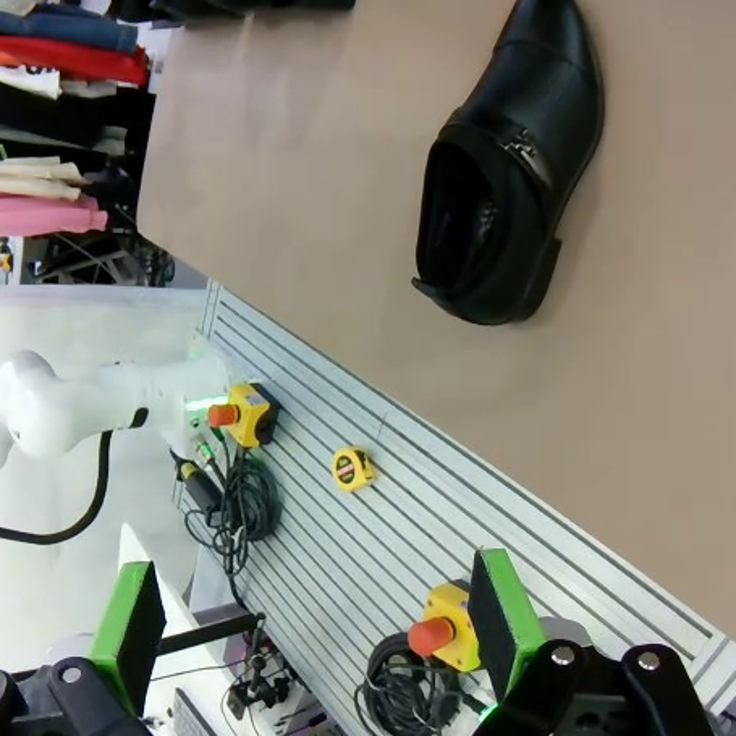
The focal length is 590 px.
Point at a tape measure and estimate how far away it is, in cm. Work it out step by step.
Position in the image: (353, 469)
Opposite edges: (344, 448), (362, 488)
Span in the image = √((362 - 344)² + (488 - 448)²) = 44 px
True span ≈ 5.9 cm
Distance from the camera = focal length × true span / span in the image = 590 × 5.9 / 44 = 79.1 cm
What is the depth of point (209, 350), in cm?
109.5
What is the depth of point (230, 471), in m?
1.008
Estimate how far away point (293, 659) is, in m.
0.966
